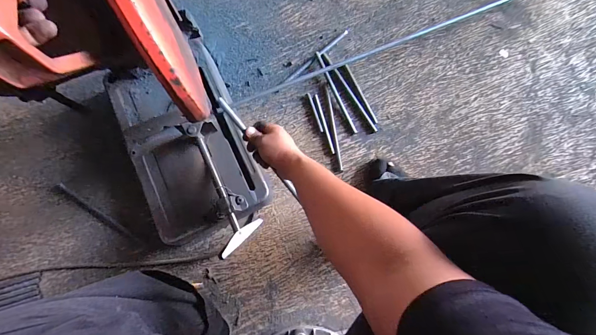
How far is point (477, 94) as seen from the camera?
743 mm

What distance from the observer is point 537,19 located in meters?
0.80

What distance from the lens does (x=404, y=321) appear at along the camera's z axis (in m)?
0.21

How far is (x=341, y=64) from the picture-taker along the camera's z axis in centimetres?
72.5

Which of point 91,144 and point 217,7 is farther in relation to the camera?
point 217,7

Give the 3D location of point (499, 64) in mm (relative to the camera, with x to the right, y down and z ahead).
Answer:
(553, -284, 763)

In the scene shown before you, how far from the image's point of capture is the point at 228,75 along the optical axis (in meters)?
0.74

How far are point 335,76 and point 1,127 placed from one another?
860mm

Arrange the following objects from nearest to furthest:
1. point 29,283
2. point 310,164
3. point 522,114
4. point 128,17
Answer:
point 128,17, point 310,164, point 29,283, point 522,114

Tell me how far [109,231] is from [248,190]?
36.2 centimetres

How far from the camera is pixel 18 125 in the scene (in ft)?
2.37

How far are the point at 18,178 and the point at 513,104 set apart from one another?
4.166ft

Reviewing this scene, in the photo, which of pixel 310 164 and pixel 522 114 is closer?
pixel 310 164

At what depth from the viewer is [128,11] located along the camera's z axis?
252 millimetres

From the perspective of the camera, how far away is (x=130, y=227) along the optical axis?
668 mm

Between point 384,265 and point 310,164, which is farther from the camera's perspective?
point 310,164

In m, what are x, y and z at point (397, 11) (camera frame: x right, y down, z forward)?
(0.283, -0.442, 0.787)

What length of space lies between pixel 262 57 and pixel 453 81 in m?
0.52

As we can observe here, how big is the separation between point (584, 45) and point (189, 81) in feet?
3.55

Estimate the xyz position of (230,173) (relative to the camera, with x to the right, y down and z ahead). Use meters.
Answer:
(-0.151, 0.013, 0.621)

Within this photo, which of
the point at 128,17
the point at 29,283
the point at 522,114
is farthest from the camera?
the point at 522,114

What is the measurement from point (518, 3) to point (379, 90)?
1.627 feet

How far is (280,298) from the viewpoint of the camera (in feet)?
2.09
